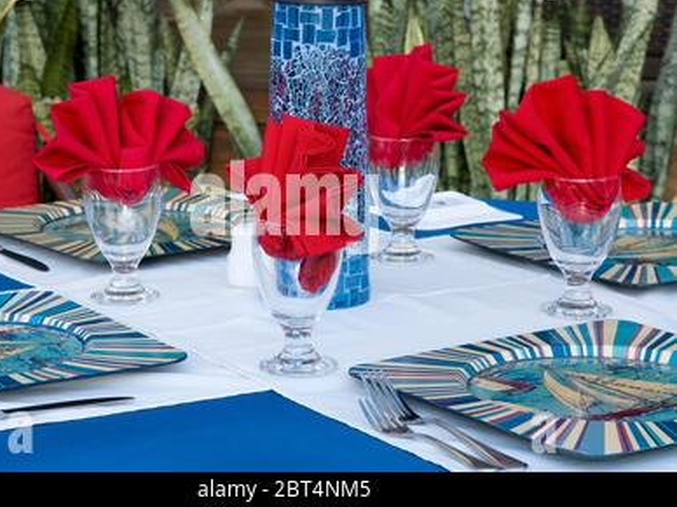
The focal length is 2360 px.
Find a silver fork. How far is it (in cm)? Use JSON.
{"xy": [412, 417], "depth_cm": 227.9}
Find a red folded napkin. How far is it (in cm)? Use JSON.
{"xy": [295, 204], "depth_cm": 233.4}
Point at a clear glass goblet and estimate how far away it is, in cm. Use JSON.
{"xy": [580, 239], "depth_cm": 260.5}
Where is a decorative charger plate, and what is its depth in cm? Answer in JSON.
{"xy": [77, 232], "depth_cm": 305.7}
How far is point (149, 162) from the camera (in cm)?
274.5
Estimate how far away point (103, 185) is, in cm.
268.7
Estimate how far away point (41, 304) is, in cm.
266.4
